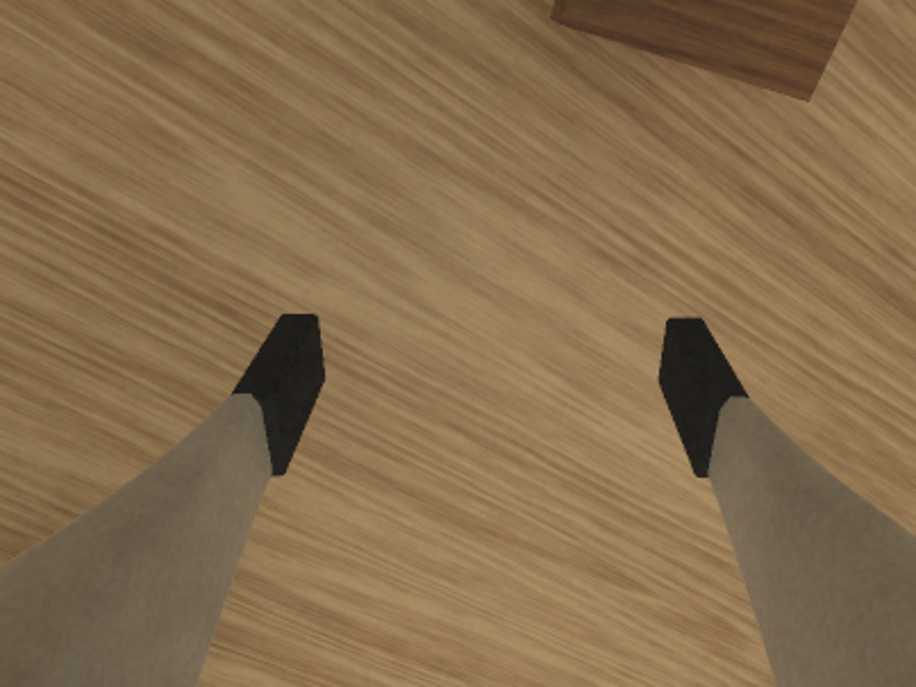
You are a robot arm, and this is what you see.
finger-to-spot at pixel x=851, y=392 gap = 22 cm.
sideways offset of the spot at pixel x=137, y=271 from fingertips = Left 13 cm.
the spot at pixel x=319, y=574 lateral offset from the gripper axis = Left 9 cm.
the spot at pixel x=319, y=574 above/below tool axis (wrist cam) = Down 20 cm.
